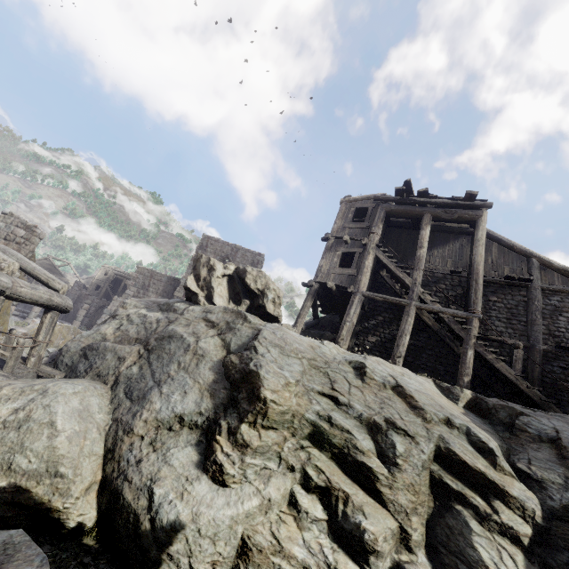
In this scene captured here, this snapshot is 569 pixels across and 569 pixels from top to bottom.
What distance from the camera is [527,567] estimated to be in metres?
5.21

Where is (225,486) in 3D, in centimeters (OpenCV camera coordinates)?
(-114, 389, 547)

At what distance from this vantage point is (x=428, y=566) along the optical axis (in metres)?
5.50

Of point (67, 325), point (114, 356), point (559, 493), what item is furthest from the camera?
point (67, 325)

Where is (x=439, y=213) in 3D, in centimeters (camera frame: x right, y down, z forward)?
(746, -340, 1368)

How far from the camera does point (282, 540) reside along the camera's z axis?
201 inches

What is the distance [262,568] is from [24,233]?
1568 centimetres

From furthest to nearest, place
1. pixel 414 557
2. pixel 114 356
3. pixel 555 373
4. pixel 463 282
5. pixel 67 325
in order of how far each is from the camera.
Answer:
pixel 67 325, pixel 463 282, pixel 555 373, pixel 114 356, pixel 414 557

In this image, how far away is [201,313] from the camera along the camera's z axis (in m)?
9.80

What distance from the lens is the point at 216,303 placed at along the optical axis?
33.4 feet

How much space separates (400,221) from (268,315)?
427 inches

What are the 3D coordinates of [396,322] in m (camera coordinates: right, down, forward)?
(5.66, 1.90, 14.33)

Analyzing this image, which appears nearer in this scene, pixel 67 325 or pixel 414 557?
pixel 414 557

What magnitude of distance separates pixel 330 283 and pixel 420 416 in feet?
25.0

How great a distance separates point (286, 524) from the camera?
5387 millimetres

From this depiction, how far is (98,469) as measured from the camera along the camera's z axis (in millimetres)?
6086

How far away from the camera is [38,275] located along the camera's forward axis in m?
9.35

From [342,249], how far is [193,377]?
10022 mm

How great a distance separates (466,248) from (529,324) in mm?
4491

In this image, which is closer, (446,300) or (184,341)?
(184,341)

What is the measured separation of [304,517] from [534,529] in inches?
181

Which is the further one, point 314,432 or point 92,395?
point 92,395

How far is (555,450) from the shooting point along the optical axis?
6859 millimetres
